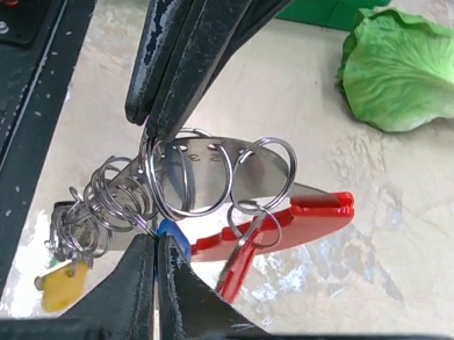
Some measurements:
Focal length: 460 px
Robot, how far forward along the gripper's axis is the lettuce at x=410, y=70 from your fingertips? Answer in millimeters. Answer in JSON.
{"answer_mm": 311}
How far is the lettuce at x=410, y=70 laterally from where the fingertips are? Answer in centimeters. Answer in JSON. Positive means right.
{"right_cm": 25.8}
